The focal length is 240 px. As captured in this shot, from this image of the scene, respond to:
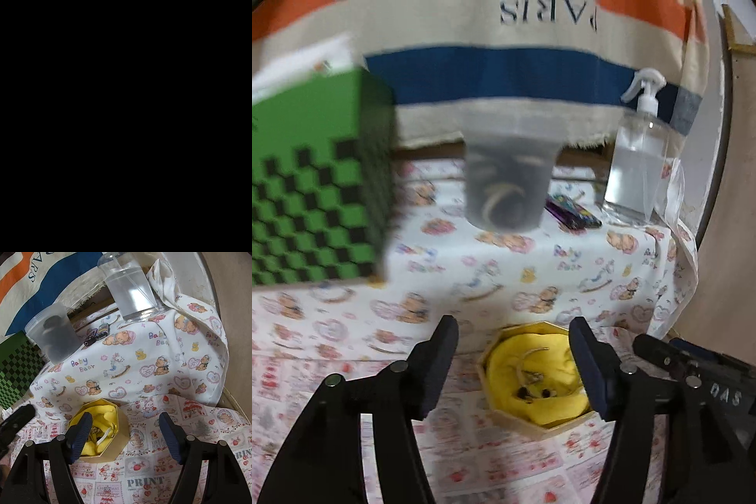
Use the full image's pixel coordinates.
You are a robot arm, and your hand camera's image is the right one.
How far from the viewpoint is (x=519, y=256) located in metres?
0.201

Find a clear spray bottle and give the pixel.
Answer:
[640,155]

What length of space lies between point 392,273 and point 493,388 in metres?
0.130

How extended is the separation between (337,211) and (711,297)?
1.460 ft

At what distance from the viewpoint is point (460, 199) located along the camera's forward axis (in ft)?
0.880

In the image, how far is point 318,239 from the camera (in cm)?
11.7

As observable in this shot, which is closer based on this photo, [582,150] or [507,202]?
[507,202]

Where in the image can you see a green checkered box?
[295, 186]

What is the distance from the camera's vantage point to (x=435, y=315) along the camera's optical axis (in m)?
0.208

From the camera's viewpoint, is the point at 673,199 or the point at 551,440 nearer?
the point at 551,440

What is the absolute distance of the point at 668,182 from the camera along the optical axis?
255mm

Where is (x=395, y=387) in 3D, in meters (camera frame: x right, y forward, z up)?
(-0.037, 0.065, -0.045)

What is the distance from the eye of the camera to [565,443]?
166 mm

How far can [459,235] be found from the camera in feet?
0.655

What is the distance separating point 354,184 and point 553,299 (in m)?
0.212

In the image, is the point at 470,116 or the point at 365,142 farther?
the point at 470,116

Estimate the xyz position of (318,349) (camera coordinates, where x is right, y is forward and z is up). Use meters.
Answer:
(-0.209, 0.189, -0.107)

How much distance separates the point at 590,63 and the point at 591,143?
102 millimetres

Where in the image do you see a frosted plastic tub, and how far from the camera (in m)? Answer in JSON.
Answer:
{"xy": [508, 181], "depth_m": 0.191}

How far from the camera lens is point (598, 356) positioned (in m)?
0.083

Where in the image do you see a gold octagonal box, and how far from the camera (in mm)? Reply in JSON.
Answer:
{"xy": [539, 424], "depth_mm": 158}
